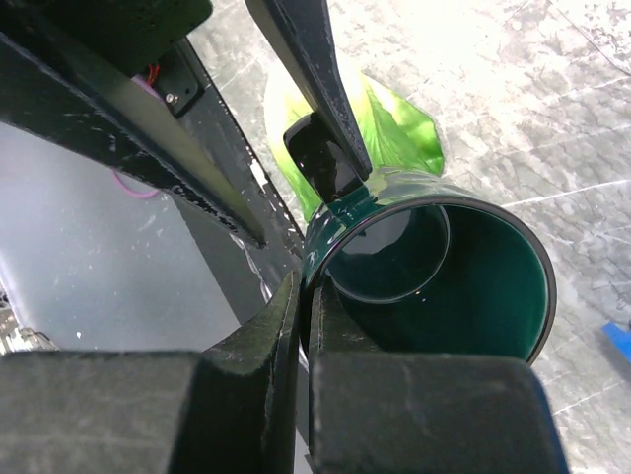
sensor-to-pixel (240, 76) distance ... 419mm.
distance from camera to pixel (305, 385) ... 44mm.
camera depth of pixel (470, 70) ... 323mm.
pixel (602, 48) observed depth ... 285mm.
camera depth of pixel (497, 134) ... 317mm.
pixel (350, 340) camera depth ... 84mm.
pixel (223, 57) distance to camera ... 426mm.
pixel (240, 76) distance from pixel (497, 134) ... 270mm.
